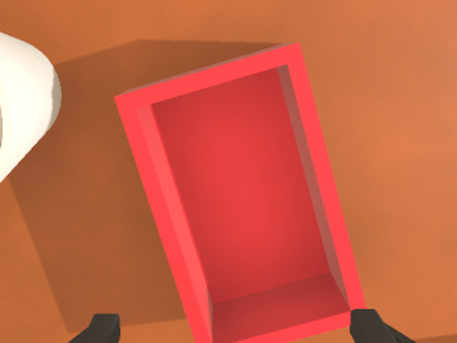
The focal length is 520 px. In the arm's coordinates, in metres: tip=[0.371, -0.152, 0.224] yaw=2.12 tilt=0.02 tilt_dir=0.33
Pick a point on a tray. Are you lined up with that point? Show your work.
Tray: at (245, 200)
Spot straight below the gripper: (222, 183)
Error right in the picture ~ 0.013 m
Error up in the picture ~ -0.011 m
Picture right, in the arm's axes = (cos(yaw), sin(yaw)) = (cos(2.12), sin(2.12)) = (-0.522, 0.853)
Picture up, in the arm's axes = (-sin(yaw), cos(yaw)) = (-0.853, -0.522)
Move = error right * picture right + error up * picture up = 0.013 * (-0.522, 0.853) + (-0.011) * (-0.853, -0.522) = (0.003, 0.017) m
New position = tip + move = (0.371, -0.152) + (0.003, 0.017) = (0.374, -0.135) m
Length of the move = sqrt(0.003**2 + 0.017**2) = 0.017 m
Lined up (within 0.02 m)? 0.017 < 0.02, so yes
